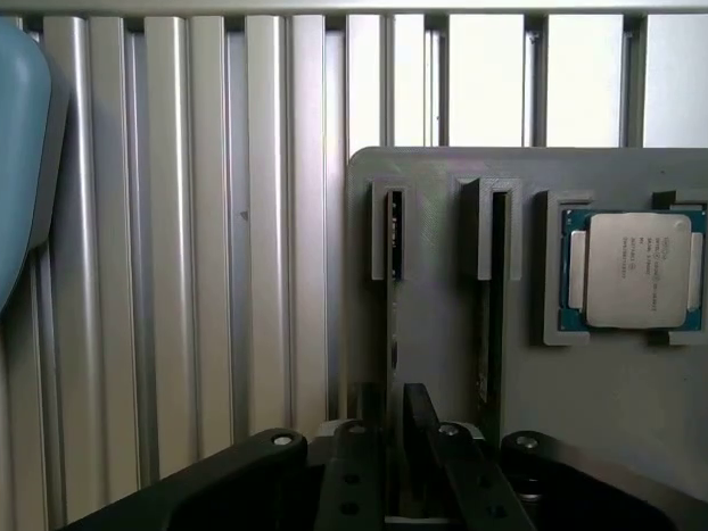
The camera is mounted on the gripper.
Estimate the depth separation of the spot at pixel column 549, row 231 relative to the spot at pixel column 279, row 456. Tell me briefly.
2.7 inches, approximately.
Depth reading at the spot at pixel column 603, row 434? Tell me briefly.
I'd estimate 7.0 inches.
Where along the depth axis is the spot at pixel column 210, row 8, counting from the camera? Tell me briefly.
Maybe 7.0 inches.
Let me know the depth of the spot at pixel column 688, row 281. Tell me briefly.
Looks like 6.4 inches.
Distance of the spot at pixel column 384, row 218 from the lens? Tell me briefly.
Approximately 6.1 inches.
